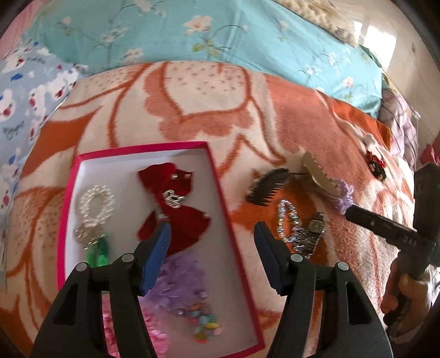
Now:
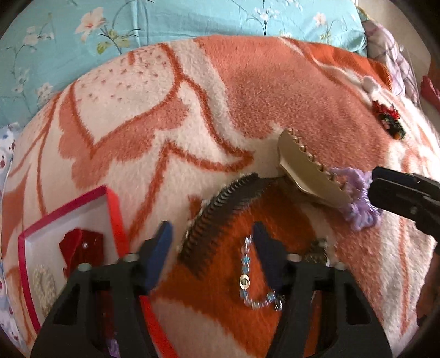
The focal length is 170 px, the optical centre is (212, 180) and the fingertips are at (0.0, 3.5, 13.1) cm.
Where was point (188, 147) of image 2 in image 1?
[252, 142]
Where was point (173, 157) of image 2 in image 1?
[243, 144]
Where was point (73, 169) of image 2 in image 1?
[161, 125]
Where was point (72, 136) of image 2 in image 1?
[160, 102]
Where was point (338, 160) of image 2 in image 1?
[334, 177]
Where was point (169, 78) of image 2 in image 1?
[242, 94]
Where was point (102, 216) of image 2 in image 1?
[191, 162]
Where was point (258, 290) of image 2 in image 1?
[286, 232]
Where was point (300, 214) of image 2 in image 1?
[309, 197]
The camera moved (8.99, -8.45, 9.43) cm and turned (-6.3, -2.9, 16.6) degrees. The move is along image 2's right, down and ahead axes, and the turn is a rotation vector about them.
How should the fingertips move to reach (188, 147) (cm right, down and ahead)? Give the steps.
In image 1: (252, 142)
Lens distortion: small
Without the rotation = (252, 142) rotated by (6.3, 2.9, -16.6) degrees = (247, 110)
Disparity in x = 247 - 188 = 59 px
Pixels from centre = 247 - 212 = 35 px
Depth = (focal length · move right - pixels from centre · move ahead) / disparity = (170 · 8.99 - 35 · 9.43) / 59 = (1528.3 - 330.05) / 59 = 1198.25 / 59 = 20.3 cm
Right of the camera ≈ -2.9 cm
Down from the camera ≈ -4.1 cm
From the fingertips = (right, down, depth) - fingertips = (-2.9, -4.1, 20.3) - (0.0, 3.5, 13.1) = (-2.9, -7.6, 7.2) cm
Would closing now pinch that exact spot? no
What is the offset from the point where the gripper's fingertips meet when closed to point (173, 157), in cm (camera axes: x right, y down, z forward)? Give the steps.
In image 1: (243, 144)
Lens distortion: small
Without the rotation = (243, 144) rotated by (6.3, 2.9, -16.6) degrees = (238, 115)
Disparity in x = 238 - 173 = 65 px
Pixels from centre = 238 - 212 = 26 px
Depth = (focal length · move right - pixels from centre · move ahead) / disparity = (170 · 8.99 - 26 · 9.43) / 65 = (1528.3 - 245.18) / 65 = 1283.12 / 65 = 19.7 cm
Right of the camera ≈ -4.7 cm
Down from the camera ≈ -2.7 cm
From the fingertips = (right, down, depth) - fingertips = (-4.7, -2.7, 19.7) - (0.0, 3.5, 13.1) = (-4.7, -6.2, 6.6) cm
Would closing now pinch that exact spot? no
